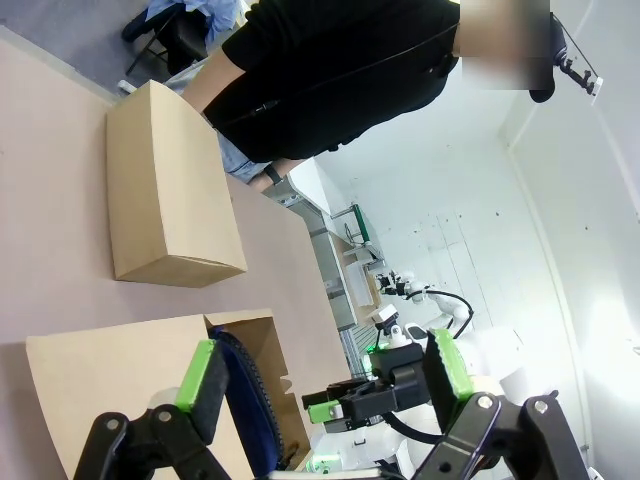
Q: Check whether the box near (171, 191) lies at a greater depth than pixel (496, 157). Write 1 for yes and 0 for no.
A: 0
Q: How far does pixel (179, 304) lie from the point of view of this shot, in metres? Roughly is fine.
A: 0.47 metres
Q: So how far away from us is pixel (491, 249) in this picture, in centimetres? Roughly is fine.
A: 311 centimetres
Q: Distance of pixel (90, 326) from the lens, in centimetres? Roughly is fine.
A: 31 centimetres
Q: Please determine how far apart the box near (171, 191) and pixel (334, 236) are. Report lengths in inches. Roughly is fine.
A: 69 inches
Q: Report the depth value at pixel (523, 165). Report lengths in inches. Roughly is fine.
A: 119 inches
